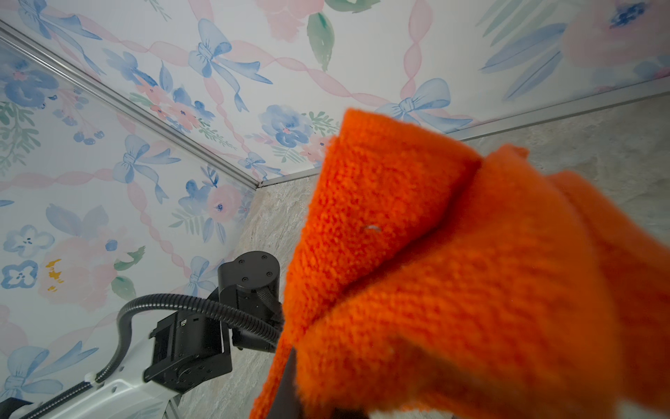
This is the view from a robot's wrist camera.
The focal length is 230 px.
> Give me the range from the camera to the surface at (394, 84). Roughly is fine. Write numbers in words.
Forty-one centimetres.
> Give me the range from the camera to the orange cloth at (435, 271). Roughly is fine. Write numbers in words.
Six centimetres.
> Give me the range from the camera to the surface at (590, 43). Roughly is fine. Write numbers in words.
Twenty-nine centimetres.
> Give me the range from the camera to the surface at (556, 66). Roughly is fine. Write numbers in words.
Thirty-two centimetres.
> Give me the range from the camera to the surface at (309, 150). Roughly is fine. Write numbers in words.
Sixty-six centimetres.
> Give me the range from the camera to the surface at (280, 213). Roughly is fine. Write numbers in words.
Seventy-five centimetres.
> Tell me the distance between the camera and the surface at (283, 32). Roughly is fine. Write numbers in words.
Thirty-nine centimetres.
